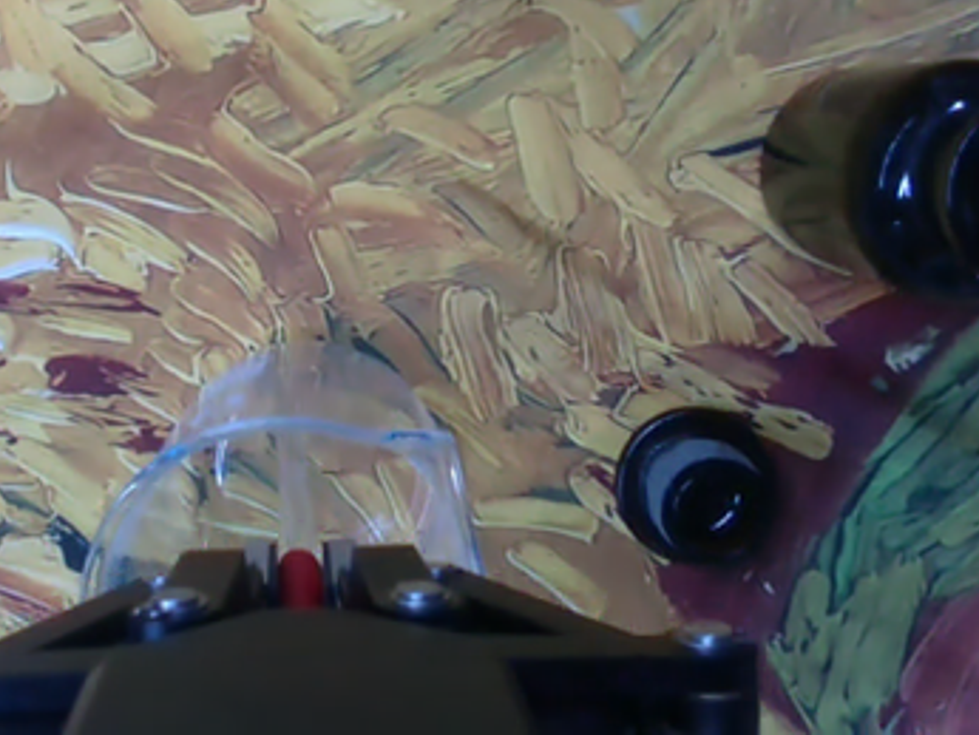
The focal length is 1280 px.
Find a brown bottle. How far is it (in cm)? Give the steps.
Location: (957, 180)
Opposite edges: (957, 61), (957, 296)
Apparent size = 296 - 61 = 235 px
Physical size ≈ 5.2 cm
Depth = focal length × physical size / apparent size = 1280 × 5.2 / 235 = 28.3 cm
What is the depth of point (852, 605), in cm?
37.1
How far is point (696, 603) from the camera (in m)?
0.373
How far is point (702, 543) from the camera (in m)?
0.350
